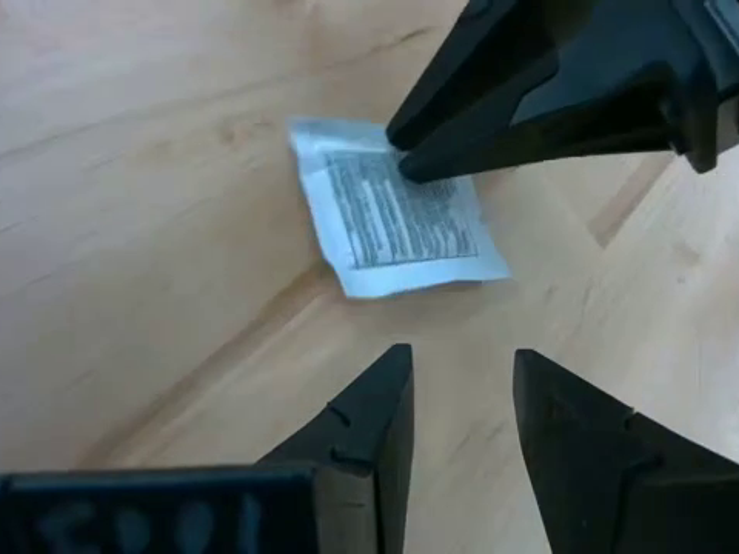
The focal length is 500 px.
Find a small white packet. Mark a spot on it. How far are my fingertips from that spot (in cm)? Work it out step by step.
Where the fingertips would meet: at (470, 368), depth ~ 11.0 cm
Small white packet: at (405, 239), depth ~ 13.7 cm
Forward = object depth - fingertip depth = 13.7 - 11.0 = 2.7 cm
Right of the fingertips ~ -1.5 cm
Down from the fingertips ~ -3.1 cm
Straight-line distance = sqrt(forward**2 + right**2 + down**2) = sqrt(2.7**2 + (-1.5)**2 + (-3.1)**2) = 4.4 cm
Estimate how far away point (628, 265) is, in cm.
18.7
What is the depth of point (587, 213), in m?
0.18
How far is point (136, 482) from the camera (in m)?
0.04
